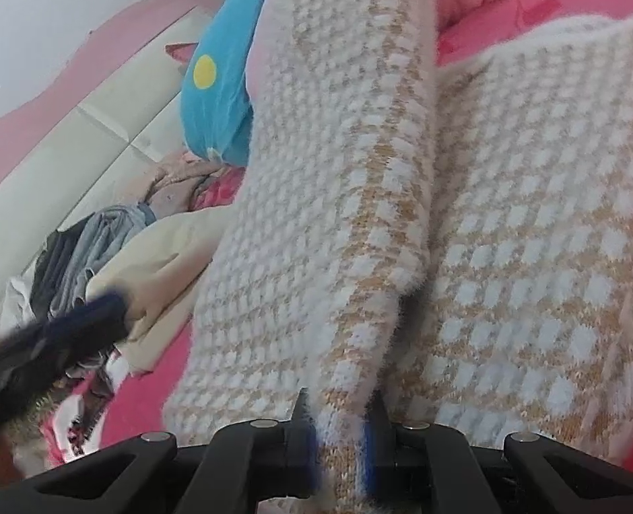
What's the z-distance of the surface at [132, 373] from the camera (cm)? About 56.9 cm from the camera.
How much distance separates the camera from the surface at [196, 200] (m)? Approximately 0.995 m.
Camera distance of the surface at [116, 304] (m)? I'd say 0.219 m.
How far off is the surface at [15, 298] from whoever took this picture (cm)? I'd say 77.9 cm.
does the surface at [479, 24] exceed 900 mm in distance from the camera no
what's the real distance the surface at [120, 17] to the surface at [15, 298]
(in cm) About 102.1 cm apart.
